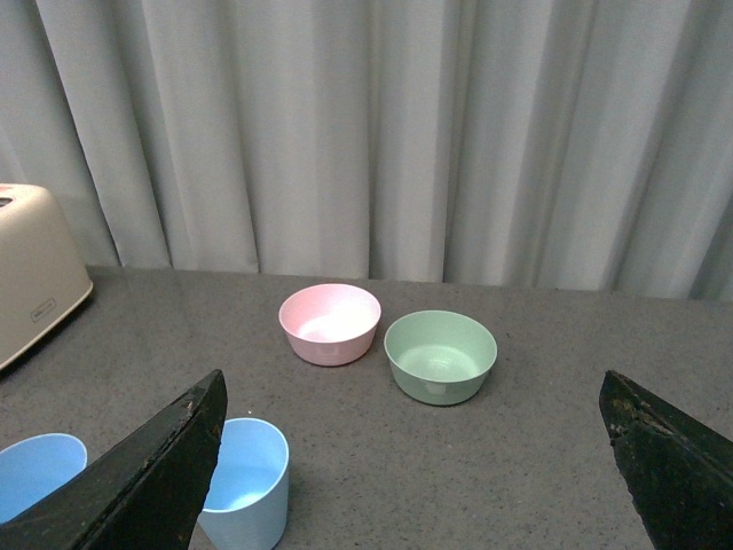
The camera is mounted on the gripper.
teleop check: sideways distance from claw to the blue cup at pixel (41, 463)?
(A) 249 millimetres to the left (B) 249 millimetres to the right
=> (A) 249 millimetres to the left
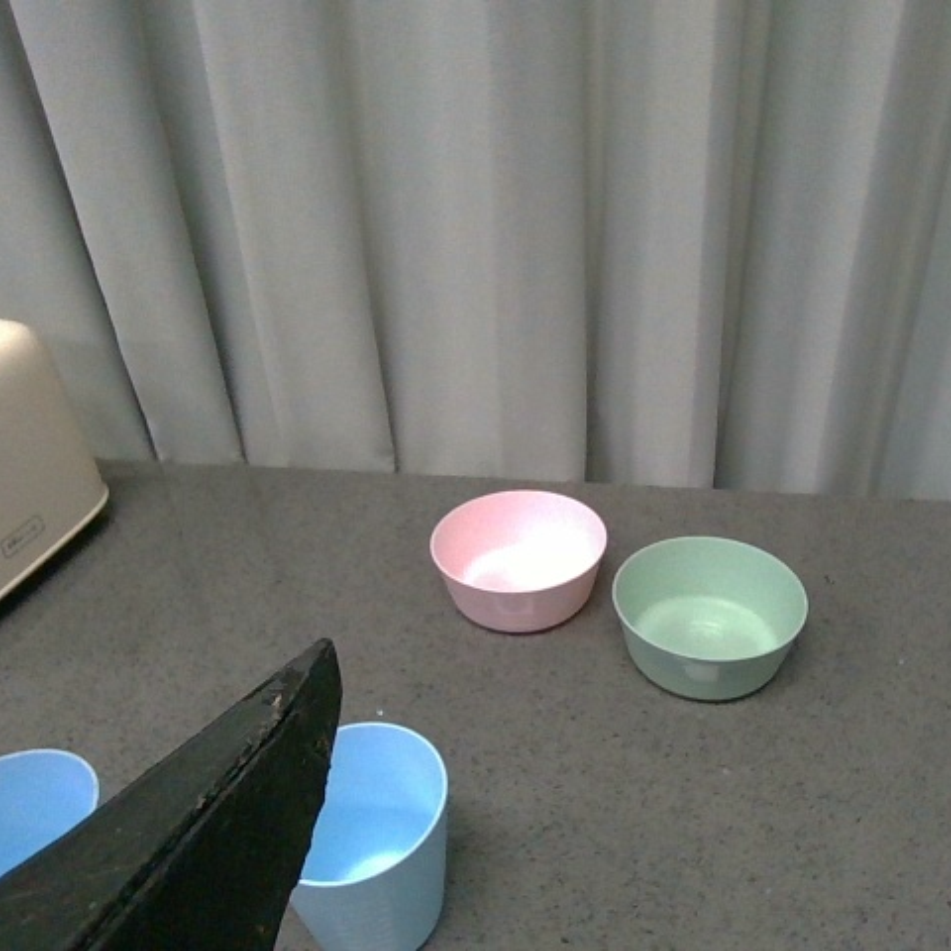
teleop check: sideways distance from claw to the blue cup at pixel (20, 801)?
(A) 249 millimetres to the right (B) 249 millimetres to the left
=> (B) 249 millimetres to the left
